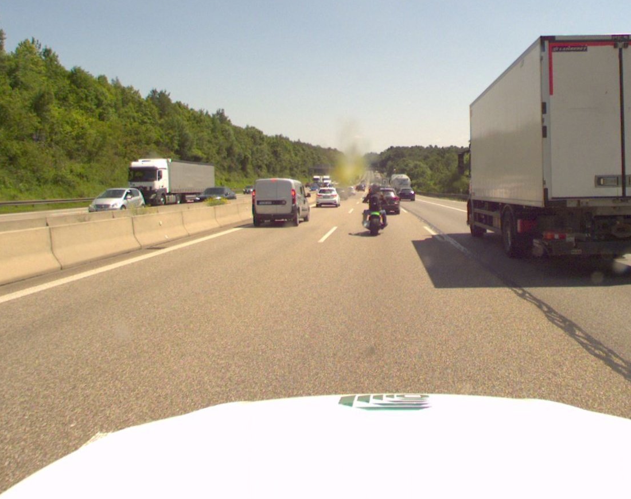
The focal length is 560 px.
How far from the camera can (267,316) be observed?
6.95 meters

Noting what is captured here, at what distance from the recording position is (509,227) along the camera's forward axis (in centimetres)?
1133

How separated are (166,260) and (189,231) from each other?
5873mm

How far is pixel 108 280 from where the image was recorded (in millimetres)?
10117

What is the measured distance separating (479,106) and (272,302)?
364 inches

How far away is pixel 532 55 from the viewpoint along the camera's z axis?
8.77 m

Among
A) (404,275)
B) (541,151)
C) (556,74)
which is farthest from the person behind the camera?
(404,275)

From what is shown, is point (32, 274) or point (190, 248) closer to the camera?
point (32, 274)

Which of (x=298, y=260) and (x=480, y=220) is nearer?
(x=298, y=260)

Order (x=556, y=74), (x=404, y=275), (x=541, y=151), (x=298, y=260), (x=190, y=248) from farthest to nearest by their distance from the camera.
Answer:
1. (x=190, y=248)
2. (x=298, y=260)
3. (x=404, y=275)
4. (x=541, y=151)
5. (x=556, y=74)

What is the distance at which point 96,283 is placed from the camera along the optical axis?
32.1 ft

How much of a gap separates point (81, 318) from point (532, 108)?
7.43 m

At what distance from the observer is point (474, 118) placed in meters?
15.1

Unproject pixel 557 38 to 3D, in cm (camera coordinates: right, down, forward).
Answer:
(364, -308, 767)

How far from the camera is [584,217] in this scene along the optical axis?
9.14 meters

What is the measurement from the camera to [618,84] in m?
7.86

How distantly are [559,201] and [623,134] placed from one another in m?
1.42

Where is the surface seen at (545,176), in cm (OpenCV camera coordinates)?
(368, -113, 839)

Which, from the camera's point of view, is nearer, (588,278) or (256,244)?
(588,278)

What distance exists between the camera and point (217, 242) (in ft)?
54.2

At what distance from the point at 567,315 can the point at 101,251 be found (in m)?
9.99

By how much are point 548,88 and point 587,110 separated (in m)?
0.71

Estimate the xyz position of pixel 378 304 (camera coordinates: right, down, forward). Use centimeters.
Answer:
(87, 68, 733)
